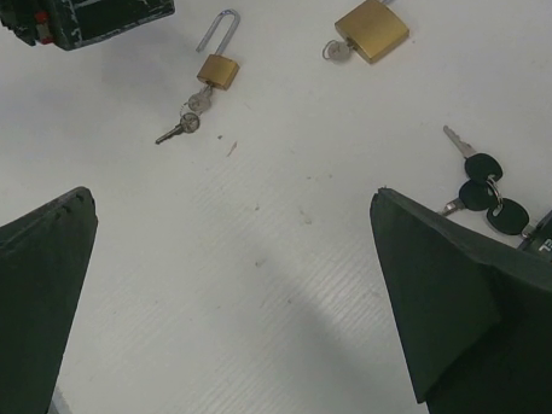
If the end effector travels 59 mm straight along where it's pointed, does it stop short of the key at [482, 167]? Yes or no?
yes
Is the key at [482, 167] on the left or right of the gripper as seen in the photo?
right
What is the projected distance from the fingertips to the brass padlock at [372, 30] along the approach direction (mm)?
232
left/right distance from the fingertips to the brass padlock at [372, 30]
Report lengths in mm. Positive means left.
-110
